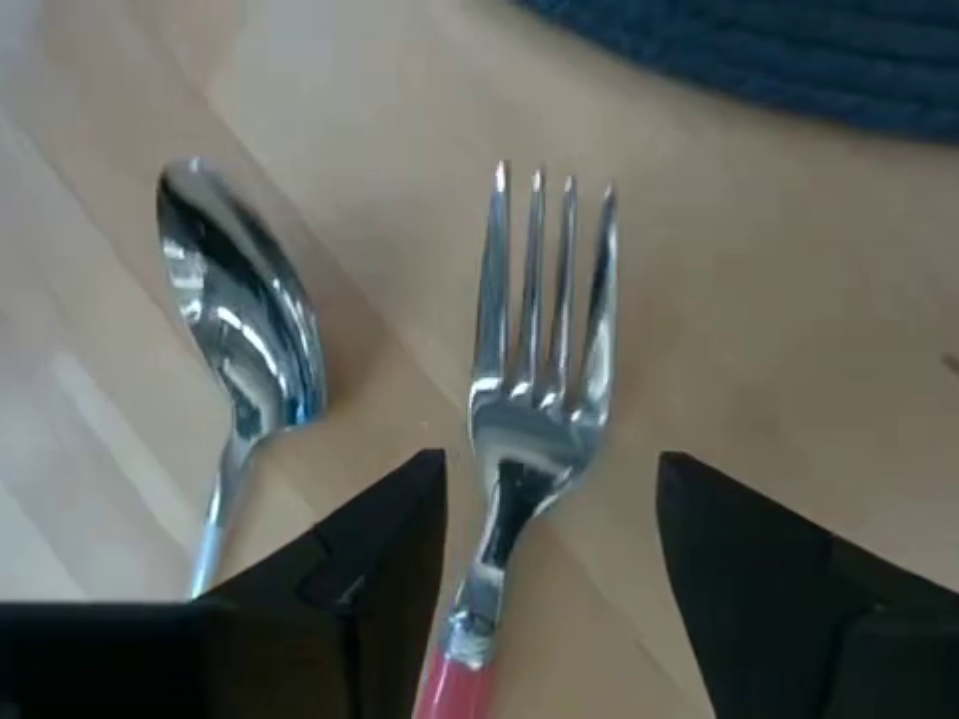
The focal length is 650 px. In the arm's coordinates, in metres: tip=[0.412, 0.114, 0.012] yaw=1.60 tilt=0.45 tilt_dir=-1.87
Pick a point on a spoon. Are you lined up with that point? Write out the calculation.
Spoon: pixel (244, 308)
Spot straight below the gripper: (580, 455)
Offset right in the image ≈ -0.058 m
Offset up in the image ≈ 0.028 m
Image right, in the arm's axes = (cos(yaw), sin(yaw)) = (cos(1.60), sin(1.60)) = (-0.029, 1.000)
Image up, in the arm's axes = (-sin(yaw), cos(yaw)) = (-1.000, -0.029)
Move = offset right × image right + offset up × image up = -0.058 × (-0.029, 1.000) + 0.028 × (-1.000, -0.029) = (-0.026, -0.059) m
Goal = tip + move = (0.412, 0.114) + (-0.026, -0.059) = (0.386, 0.055) m
Length of the move = √((-0.026)² + (-0.059)²) = 0.064 m
Lined up (within 0.02 m)? 0.064 ≥ 0.02, so no
